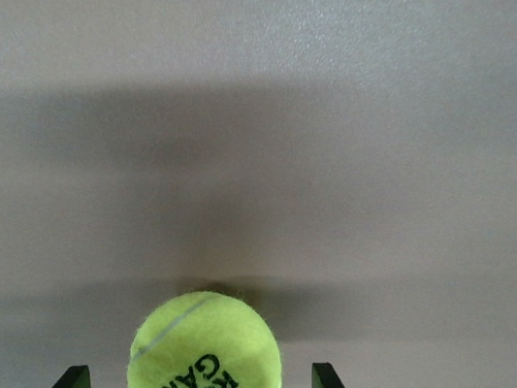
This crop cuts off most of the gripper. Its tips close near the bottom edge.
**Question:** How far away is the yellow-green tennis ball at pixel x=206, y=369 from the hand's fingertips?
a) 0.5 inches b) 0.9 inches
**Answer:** b)

